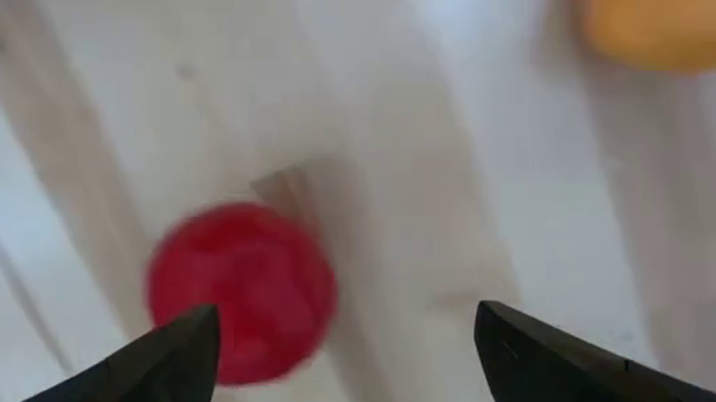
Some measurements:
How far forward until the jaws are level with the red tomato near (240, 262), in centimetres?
4.6 cm

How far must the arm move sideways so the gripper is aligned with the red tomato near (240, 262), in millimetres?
Left: 33 mm

